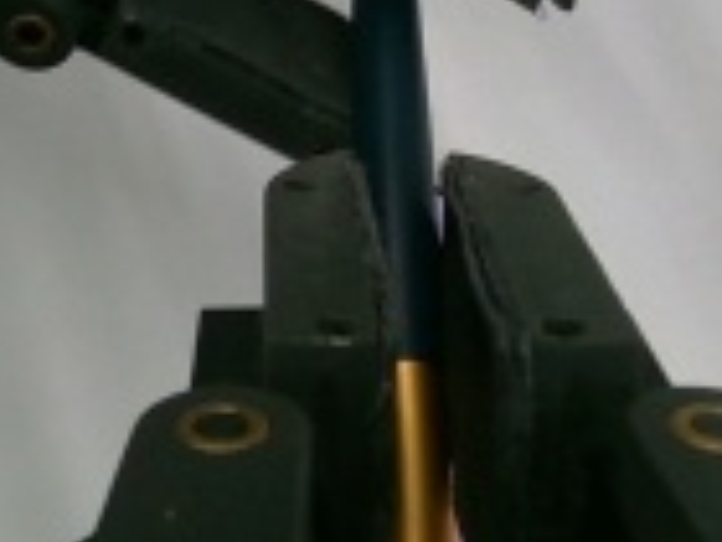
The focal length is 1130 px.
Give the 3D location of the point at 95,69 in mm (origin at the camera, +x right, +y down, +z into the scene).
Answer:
(-53, -40, 217)

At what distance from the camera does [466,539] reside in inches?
3.41

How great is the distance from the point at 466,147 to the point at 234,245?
4.5 centimetres

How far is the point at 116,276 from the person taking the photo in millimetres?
204

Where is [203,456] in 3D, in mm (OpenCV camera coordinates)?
(-9, 11, 66)

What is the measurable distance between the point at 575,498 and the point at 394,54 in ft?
0.14

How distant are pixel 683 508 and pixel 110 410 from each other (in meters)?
0.15

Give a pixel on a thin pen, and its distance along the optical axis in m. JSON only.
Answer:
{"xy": [389, 110], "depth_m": 0.097}

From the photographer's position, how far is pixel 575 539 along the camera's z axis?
7.7cm

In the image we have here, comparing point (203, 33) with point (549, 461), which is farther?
point (203, 33)

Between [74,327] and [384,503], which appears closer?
[384,503]

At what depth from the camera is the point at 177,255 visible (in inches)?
8.01

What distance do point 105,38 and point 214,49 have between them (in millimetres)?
12

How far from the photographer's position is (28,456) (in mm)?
198

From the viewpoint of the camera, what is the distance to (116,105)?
0.21 meters

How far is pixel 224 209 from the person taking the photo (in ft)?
0.67

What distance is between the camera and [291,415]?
0.227 ft

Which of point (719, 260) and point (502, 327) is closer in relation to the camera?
point (502, 327)
